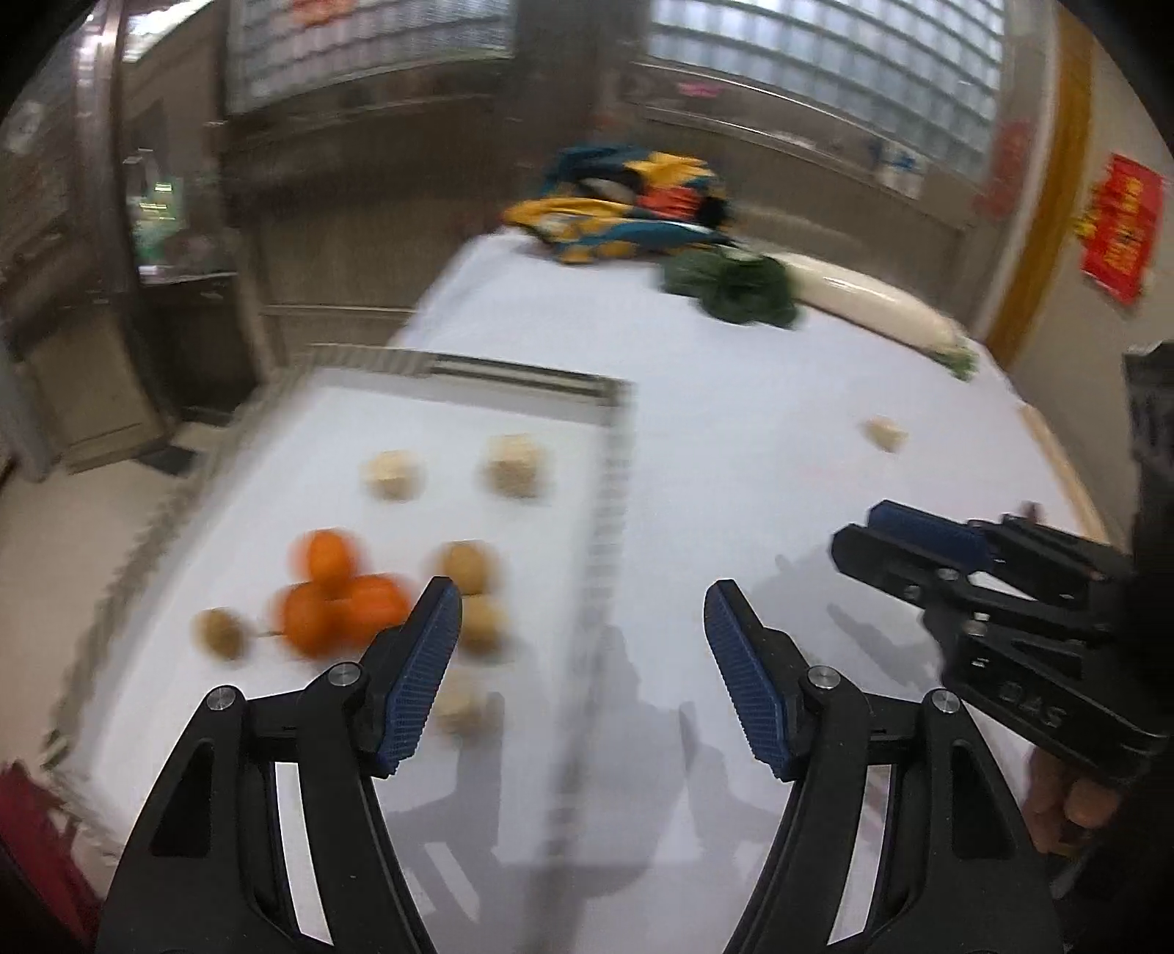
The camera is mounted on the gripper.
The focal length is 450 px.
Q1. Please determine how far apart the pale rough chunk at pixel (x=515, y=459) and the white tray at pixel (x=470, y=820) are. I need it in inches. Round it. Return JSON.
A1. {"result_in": 6}

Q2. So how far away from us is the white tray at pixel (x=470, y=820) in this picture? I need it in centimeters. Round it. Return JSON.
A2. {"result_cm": 13}

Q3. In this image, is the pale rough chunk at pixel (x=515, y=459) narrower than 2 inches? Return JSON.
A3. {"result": true}

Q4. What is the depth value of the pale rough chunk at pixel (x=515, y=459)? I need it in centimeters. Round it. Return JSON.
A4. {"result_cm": 22}

